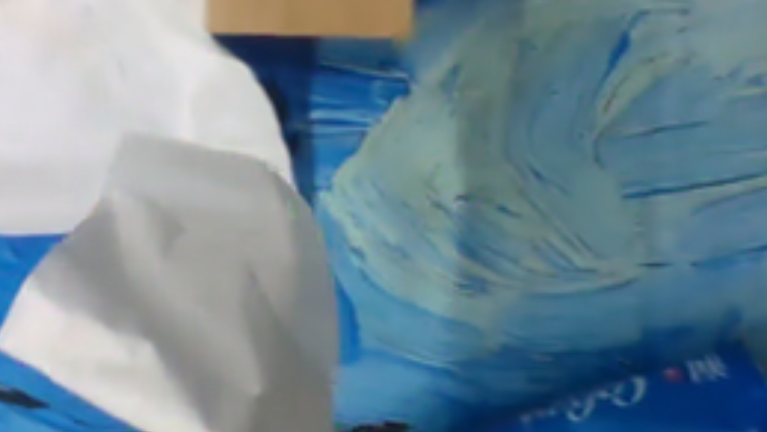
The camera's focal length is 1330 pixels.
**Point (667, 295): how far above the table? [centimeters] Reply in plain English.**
Relative to the table, the height of point (667, 295) is 0.0 cm.

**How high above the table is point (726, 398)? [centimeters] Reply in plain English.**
Measured up from the table, point (726, 398) is at 3.5 cm.

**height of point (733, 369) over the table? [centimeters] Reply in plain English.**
Relative to the table, the height of point (733, 369) is 2.2 cm.

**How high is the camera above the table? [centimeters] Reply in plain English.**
The camera is 42.8 cm above the table.

